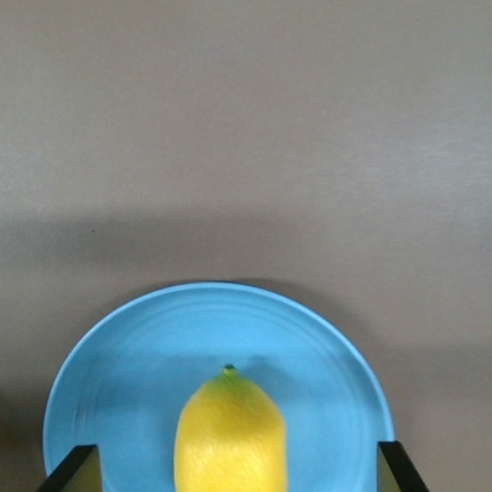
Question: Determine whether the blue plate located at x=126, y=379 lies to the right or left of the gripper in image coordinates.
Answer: left

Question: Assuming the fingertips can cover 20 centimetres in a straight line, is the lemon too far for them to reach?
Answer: No

